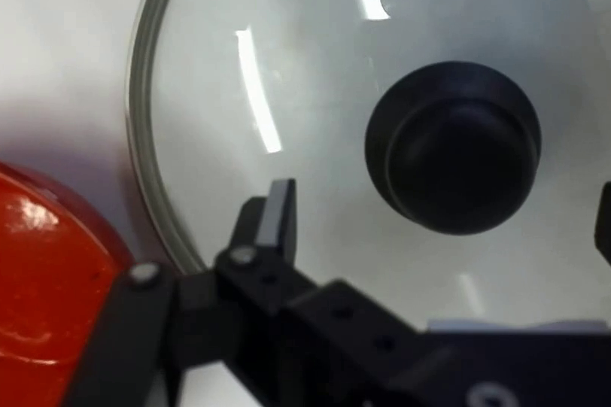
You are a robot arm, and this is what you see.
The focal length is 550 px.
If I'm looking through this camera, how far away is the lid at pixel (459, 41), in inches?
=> 8.5 inches
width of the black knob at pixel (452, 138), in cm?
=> 5.6 centimetres
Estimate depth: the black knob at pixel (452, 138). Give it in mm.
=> 170 millimetres
